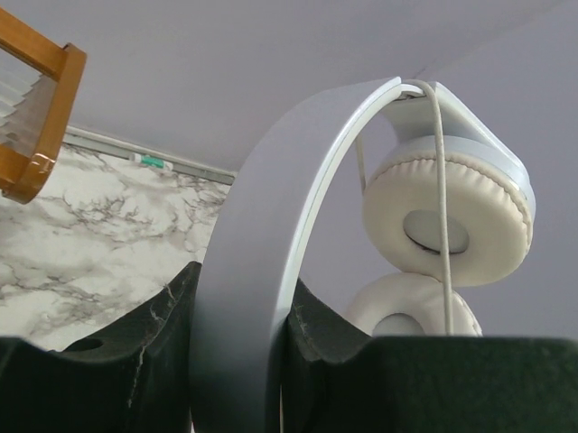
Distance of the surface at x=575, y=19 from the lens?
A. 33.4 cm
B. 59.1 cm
B
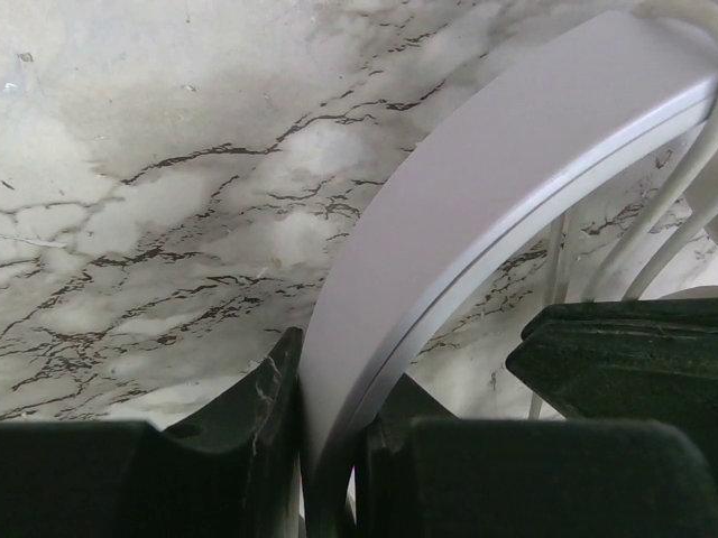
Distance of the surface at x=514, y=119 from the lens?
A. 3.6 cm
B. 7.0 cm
B
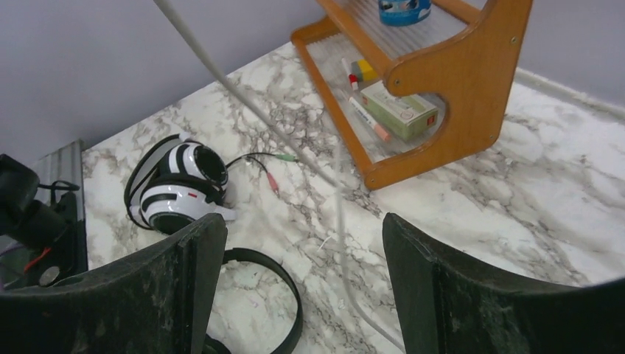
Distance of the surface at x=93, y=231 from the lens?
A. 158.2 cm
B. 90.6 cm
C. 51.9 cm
C
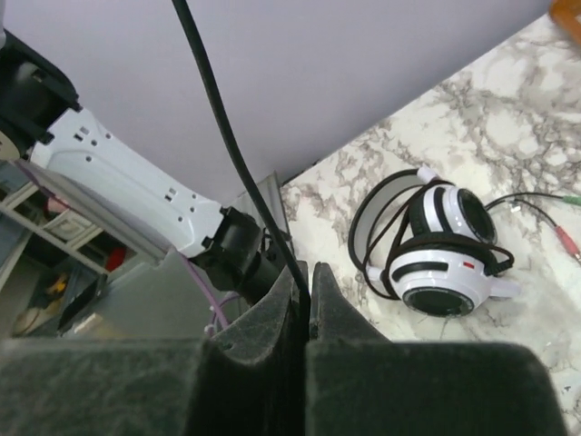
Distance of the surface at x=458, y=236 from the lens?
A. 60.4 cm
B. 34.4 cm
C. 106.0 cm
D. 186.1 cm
B
